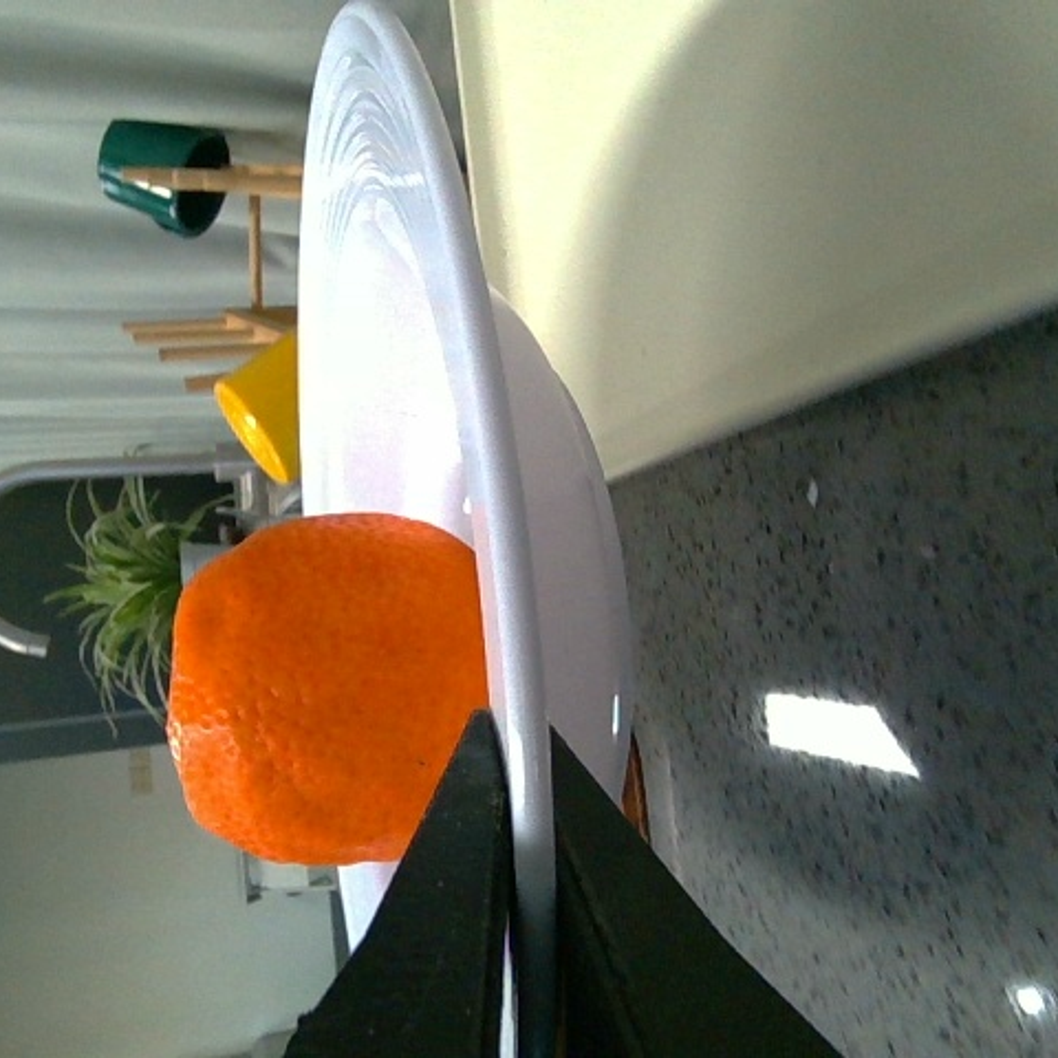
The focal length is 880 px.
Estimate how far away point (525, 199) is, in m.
0.323
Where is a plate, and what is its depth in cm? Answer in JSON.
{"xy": [393, 347], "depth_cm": 20.6}
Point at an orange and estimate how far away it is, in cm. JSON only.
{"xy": [329, 682], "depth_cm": 14.6}
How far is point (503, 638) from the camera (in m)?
0.081
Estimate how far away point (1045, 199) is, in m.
0.132
